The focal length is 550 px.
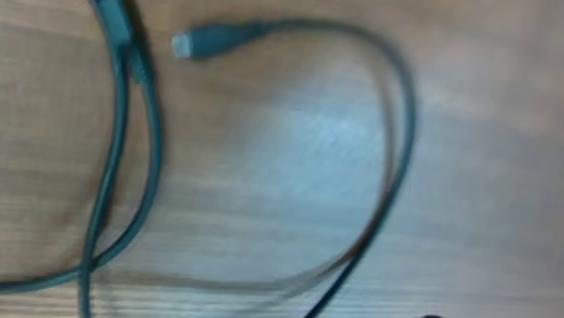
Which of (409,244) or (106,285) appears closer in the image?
(106,285)

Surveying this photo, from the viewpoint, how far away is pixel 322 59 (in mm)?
303

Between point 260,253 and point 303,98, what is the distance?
91 mm

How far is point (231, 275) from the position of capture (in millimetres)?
310

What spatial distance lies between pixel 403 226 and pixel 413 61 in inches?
4.17

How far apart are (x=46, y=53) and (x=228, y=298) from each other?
6.68 inches

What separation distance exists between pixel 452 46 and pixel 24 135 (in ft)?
0.830

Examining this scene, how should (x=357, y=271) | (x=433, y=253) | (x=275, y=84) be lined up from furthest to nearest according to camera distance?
(x=433, y=253) → (x=357, y=271) → (x=275, y=84)

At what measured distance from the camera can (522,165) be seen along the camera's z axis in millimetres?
411

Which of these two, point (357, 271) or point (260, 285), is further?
point (357, 271)

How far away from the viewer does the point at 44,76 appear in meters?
0.231

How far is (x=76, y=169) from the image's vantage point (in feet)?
0.817

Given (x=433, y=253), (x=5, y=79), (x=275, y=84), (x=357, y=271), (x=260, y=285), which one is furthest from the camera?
(x=433, y=253)

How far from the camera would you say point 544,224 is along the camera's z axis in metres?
0.442

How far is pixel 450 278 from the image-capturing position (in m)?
0.405

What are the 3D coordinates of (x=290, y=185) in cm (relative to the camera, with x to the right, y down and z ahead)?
(0.4, 1.5, 31.5)

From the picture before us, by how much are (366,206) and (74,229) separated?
17.7 centimetres

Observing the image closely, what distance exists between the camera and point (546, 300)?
47.0cm

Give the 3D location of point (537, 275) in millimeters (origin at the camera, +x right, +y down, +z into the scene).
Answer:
(193, 89, 455)

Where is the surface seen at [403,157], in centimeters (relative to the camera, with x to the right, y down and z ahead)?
(7.3, -0.1, 35.2)

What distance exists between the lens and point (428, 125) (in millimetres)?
356

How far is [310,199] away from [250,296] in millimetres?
67

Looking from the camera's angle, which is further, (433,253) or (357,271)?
(433,253)
